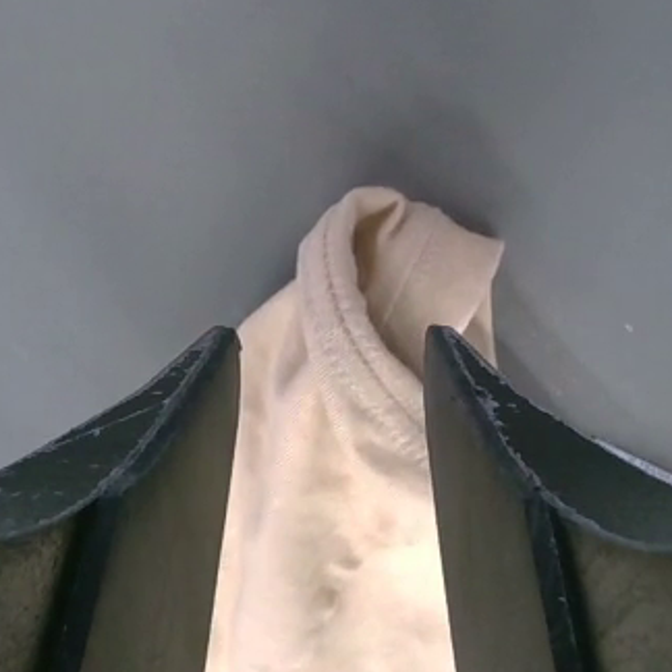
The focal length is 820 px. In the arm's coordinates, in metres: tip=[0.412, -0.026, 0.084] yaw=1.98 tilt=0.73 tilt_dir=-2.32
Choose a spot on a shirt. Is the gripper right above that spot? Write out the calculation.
Shirt: at (382, 272)
Where the gripper would land: (374, 301)
Error right in the image ≈ -0.002 m
Error up in the image ≈ 0.003 m
Image right, in the arm's axes = (cos(yaw), sin(yaw)) = (cos(1.98), sin(1.98)) = (-0.398, 0.917)
Image up, in the arm's axes = (-sin(yaw), cos(yaw)) = (-0.917, -0.398)
Move = error right × image right + error up × image up = -0.002 × (-0.398, 0.917) + 0.003 × (-0.917, -0.398) = (-0.002, -0.003) m
Goal = tip + move = (0.412, -0.026) + (-0.002, -0.003) = (0.410, -0.029) m
Length of the move = √((-0.002)² + (-0.003)²) = 0.004 m
Lined up (within 0.02 m)? 0.004 < 0.02, so yes
